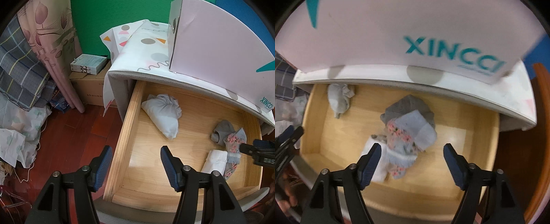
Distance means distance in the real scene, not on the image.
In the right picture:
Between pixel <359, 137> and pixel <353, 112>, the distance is 6.5 centimeters.
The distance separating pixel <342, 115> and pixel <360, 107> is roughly 6.0 centimeters.
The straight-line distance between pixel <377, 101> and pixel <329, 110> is 15.9 centimeters.
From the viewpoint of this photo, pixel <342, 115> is 24.0 centimeters away.
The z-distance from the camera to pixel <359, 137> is 23.2 centimeters.
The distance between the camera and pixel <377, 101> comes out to 24.1 centimeters.
